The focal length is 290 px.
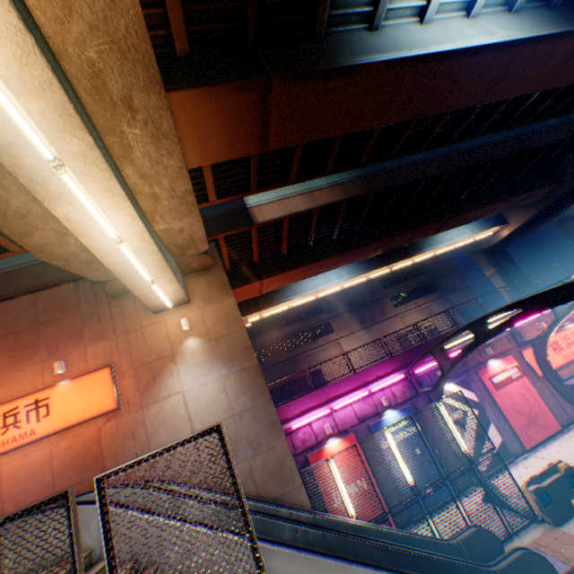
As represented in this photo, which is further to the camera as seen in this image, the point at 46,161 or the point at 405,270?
the point at 405,270

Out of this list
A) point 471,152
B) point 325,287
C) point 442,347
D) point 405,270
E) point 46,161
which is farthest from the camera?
point 405,270

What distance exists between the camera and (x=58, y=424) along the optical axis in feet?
32.5

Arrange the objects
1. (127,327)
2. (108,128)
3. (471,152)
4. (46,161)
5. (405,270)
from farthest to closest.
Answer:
1. (405,270)
2. (471,152)
3. (127,327)
4. (108,128)
5. (46,161)

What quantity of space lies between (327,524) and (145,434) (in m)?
6.83

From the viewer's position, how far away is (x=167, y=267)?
30.5ft

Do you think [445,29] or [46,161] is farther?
[445,29]

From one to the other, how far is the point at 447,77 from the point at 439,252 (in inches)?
836

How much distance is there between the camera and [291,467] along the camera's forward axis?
401 inches

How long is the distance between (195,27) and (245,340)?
31.9 feet

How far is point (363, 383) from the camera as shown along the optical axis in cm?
1578

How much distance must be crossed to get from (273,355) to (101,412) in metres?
28.0

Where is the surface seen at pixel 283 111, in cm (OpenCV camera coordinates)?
(-8, -467, 765)

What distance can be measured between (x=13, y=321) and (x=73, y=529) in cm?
1272

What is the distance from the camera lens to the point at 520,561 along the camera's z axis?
7695mm

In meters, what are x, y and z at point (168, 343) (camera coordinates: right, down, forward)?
(-4.78, 2.25, 11.54)

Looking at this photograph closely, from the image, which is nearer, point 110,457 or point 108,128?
point 108,128

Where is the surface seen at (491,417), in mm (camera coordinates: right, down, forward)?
(11180, 7119, 15656)

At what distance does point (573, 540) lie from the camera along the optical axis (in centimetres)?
903

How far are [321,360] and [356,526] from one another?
2787cm

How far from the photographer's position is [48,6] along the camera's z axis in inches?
153

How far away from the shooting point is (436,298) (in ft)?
137

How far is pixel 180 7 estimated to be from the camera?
19.6 ft
